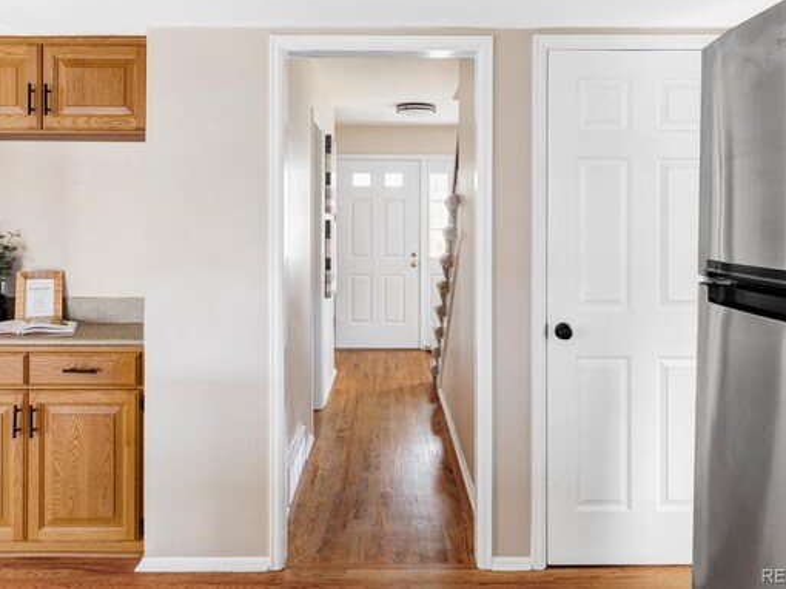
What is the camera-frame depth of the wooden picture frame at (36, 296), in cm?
278.9
